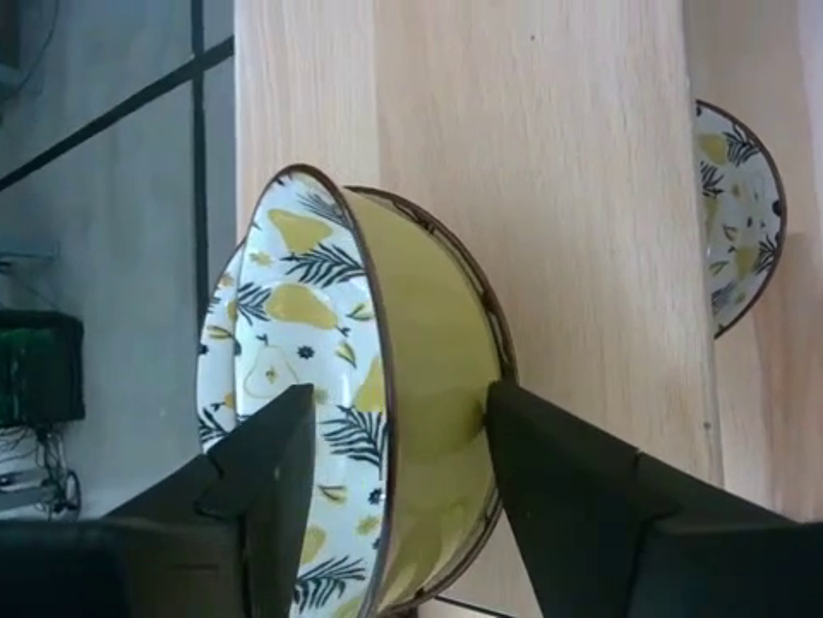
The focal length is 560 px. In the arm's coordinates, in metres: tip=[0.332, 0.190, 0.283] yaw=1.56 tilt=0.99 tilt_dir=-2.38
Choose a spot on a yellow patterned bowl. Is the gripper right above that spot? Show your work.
Yellow patterned bowl: pixel (391, 357)
Spot straight below the gripper: (736, 451)
Error right in the picture ≈ 0.006 m (measured in the arm's xy plane; from this camera angle, the point appears left of the landing spot)
Error up in the picture ≈ 0.008 m
Picture right, in the arm's axes = (cos(yaw), sin(yaw)) = (cos(1.56), sin(1.56)) = (0.011, 1.000)
Picture up, in the arm's axes = (-sin(yaw), cos(yaw)) = (-1.000, 0.011)
Move = error right × picture right + error up × picture up = 0.006 × (0.011, 1.000) + 0.008 × (-1.000, 0.011) = (-0.008, 0.006) m
Target = tip + move = (0.332, 0.190) + (-0.008, 0.006) = (0.324, 0.196) m
Length of the move = √((-0.008)² + 0.006²) = 0.010 m
Lined up (within 0.02 m)? 0.010 < 0.02, so yes
